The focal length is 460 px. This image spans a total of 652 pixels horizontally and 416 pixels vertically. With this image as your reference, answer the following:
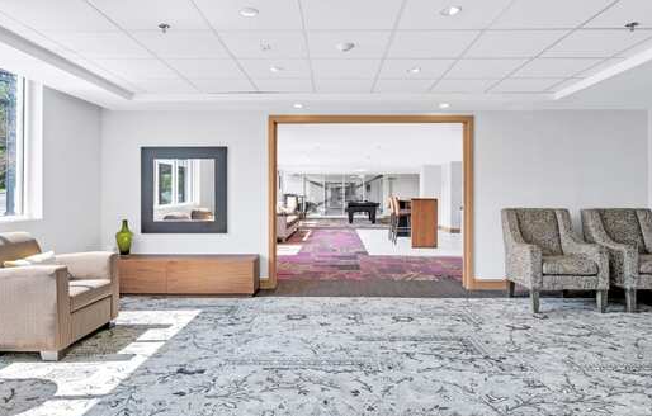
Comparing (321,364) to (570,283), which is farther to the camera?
(570,283)

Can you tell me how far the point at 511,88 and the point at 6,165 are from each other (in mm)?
5221

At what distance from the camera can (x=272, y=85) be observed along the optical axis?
4903mm

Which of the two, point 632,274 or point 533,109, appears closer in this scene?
point 632,274

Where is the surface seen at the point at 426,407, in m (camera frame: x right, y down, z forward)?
(0.58, 1.15, 2.73)

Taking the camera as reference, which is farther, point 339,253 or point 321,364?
point 339,253

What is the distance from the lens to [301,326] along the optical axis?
14.3 ft

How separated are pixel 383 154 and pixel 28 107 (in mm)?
8983

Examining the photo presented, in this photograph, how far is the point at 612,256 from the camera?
5.05 meters

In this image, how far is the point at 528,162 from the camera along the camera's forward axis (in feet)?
19.4

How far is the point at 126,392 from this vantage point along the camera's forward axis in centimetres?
294

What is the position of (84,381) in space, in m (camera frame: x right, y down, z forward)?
(-1.59, 1.14, 3.10)

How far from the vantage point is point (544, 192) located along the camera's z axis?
233 inches

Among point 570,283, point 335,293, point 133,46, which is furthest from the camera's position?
point 335,293

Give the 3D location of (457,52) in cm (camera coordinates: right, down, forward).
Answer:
(109, -129, 379)

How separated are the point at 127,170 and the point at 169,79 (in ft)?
6.04

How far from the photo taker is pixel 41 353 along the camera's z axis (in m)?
3.47

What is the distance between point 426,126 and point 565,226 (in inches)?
109

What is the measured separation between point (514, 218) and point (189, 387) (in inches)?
164

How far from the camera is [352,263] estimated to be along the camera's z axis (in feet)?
26.5

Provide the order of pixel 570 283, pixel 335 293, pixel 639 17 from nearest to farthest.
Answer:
pixel 639 17 < pixel 570 283 < pixel 335 293

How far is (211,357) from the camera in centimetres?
355

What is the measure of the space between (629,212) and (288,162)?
11324mm
